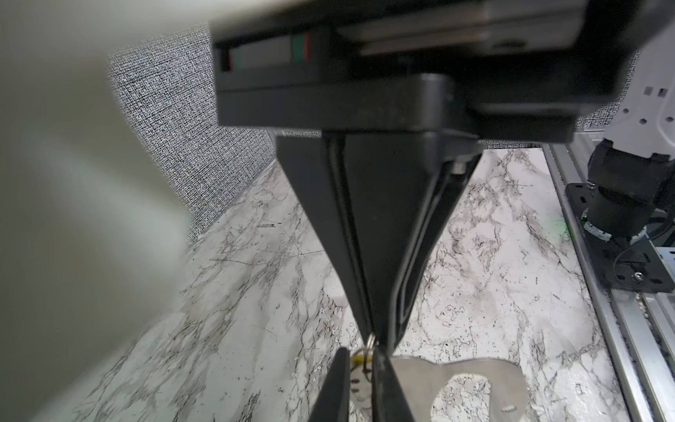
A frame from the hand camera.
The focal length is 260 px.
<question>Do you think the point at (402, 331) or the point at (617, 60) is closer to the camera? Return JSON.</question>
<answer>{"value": "point at (617, 60)"}</answer>
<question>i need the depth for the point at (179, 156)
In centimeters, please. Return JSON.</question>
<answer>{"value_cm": 62.2}</answer>
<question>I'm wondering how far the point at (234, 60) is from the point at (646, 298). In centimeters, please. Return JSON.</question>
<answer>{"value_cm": 47.4}</answer>
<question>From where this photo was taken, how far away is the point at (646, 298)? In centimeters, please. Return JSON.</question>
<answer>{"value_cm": 28.5}</answer>
